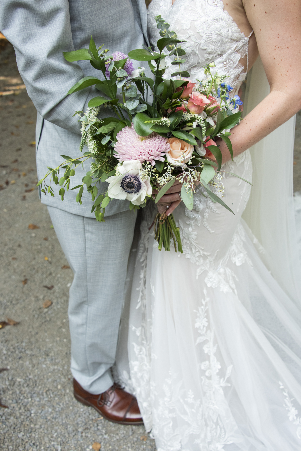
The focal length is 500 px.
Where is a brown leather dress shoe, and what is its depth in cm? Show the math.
Location: (111, 404)
Opposite edges: (73, 387), (141, 417)
Apparent size = √((141 - 73)² + (417 - 387)²) = 74 px
Actual size ≈ 24.3 cm
Depth = focal length · actual size / apparent size = 500 · 24.3 / 74 = 164.2 cm
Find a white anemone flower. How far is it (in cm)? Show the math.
Location: (129, 183)
Opposite edges: (117, 166), (143, 202)
Apparent size = √((143 - 117)² + (202 - 166)²) = 44 px
Actual size ≈ 9.6 cm
Depth = focal length · actual size / apparent size = 500 · 9.6 / 44 = 109.1 cm
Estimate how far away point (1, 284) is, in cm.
223.7
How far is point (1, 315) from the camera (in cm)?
206.2
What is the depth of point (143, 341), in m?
1.60
